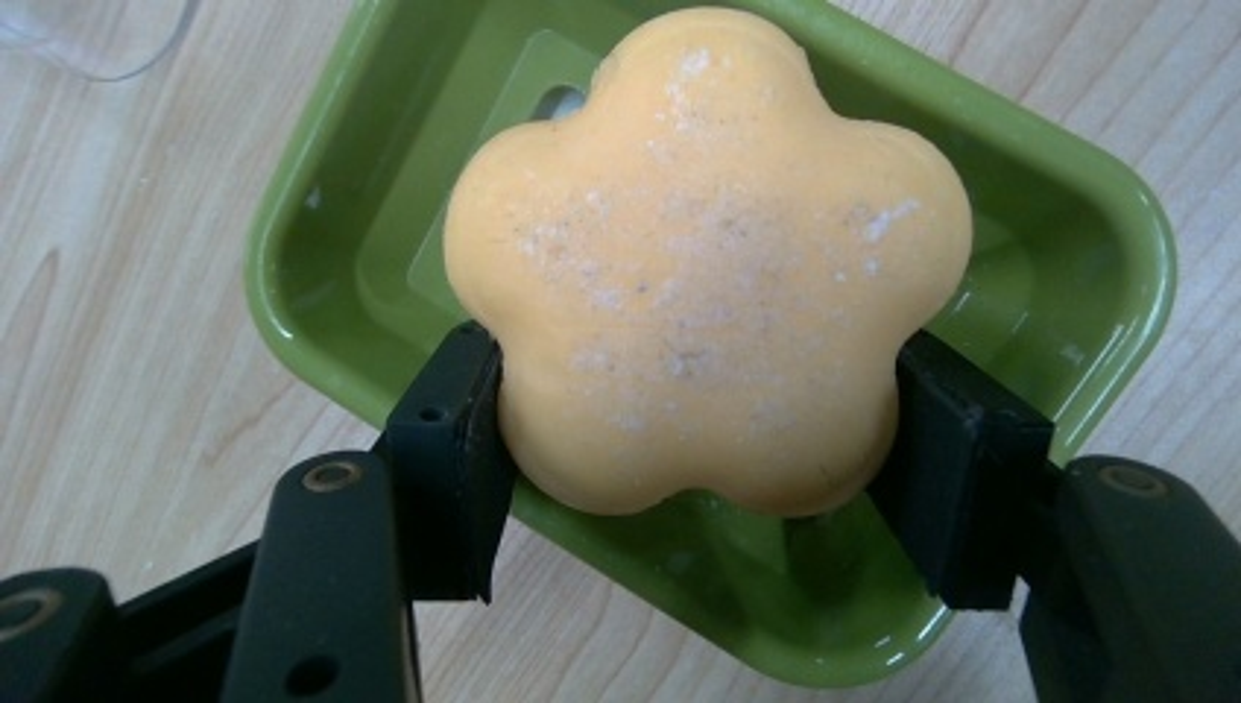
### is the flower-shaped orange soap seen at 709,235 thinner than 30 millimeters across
No.

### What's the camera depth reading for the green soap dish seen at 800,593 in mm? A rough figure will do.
Roughly 106 millimeters.

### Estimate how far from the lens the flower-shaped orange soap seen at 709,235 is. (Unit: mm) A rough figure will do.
Roughly 60 millimeters.

